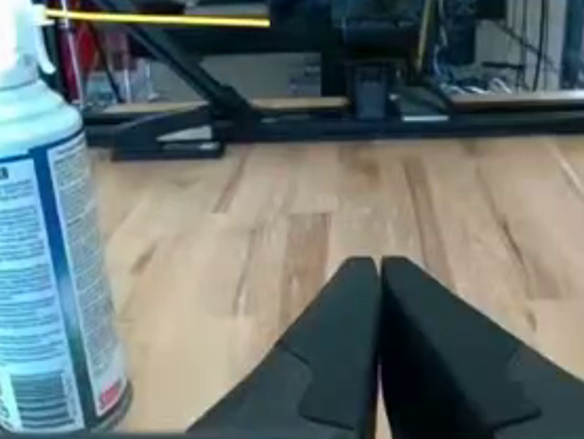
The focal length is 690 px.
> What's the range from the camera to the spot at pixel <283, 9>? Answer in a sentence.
The spot at pixel <283, 9> has a depth from the camera of 57.7 cm.
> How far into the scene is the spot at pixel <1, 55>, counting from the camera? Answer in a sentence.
The spot at pixel <1, 55> sits 28.3 cm from the camera.
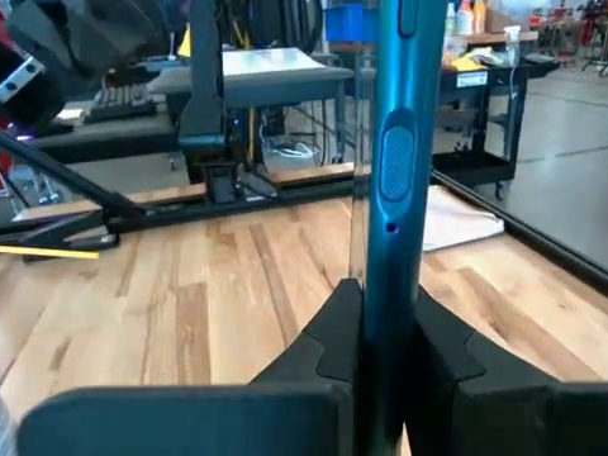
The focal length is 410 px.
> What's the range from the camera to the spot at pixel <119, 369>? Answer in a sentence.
The spot at pixel <119, 369> has a depth from the camera of 39.7 cm.
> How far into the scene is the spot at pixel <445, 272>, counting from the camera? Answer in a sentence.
The spot at pixel <445, 272> sits 49.3 cm from the camera.
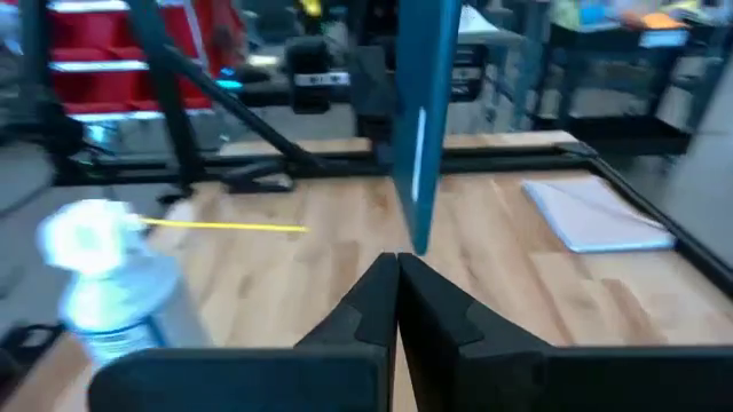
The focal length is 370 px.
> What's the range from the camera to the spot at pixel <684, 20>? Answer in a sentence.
The spot at pixel <684, 20> has a depth from the camera of 243.4 cm.
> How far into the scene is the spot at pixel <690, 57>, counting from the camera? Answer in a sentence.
The spot at pixel <690, 57> sits 265.2 cm from the camera.
